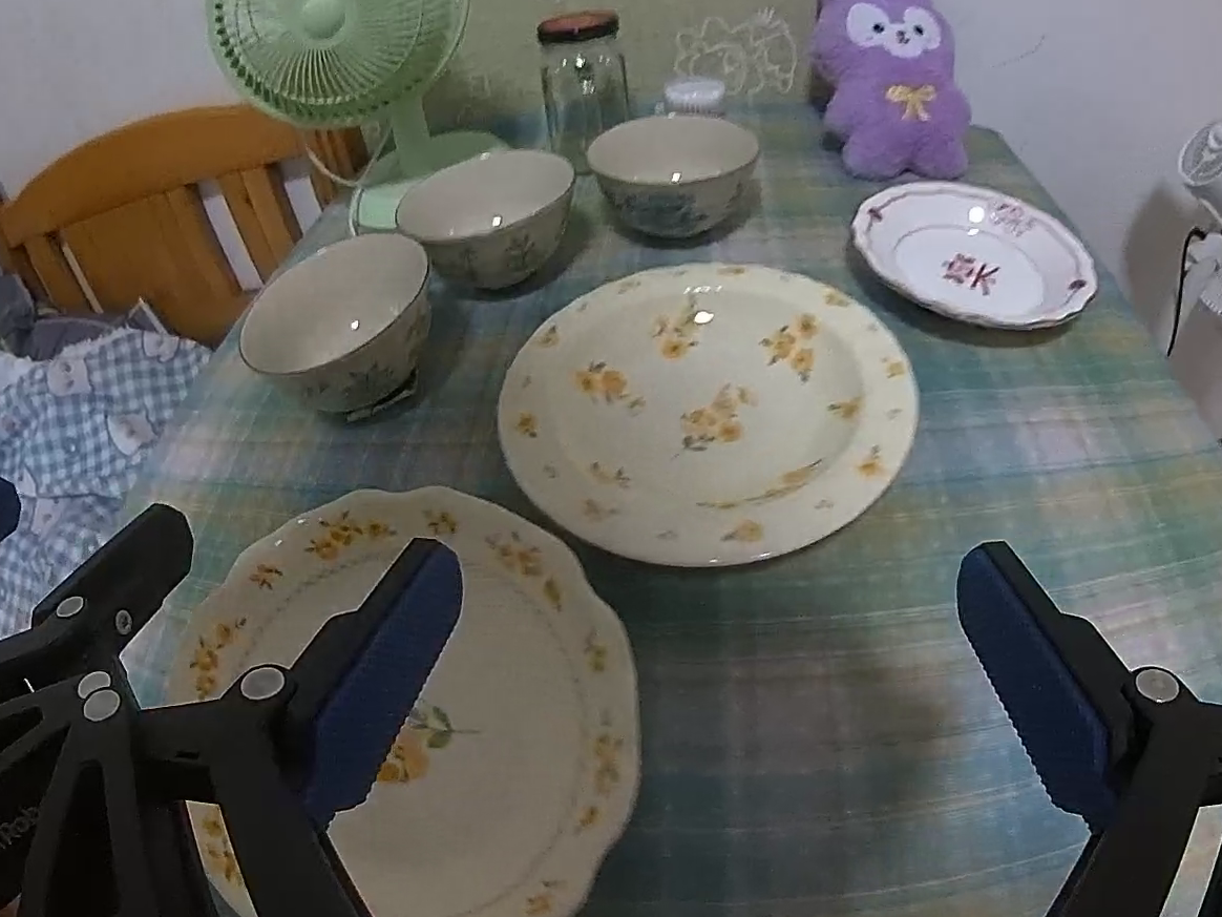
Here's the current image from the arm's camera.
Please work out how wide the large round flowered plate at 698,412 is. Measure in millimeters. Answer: 201 mm.
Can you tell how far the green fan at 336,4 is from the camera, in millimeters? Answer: 344 mm.
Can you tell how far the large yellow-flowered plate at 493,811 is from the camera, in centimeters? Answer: 18.8 cm.
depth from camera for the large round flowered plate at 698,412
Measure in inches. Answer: 13.4 in.
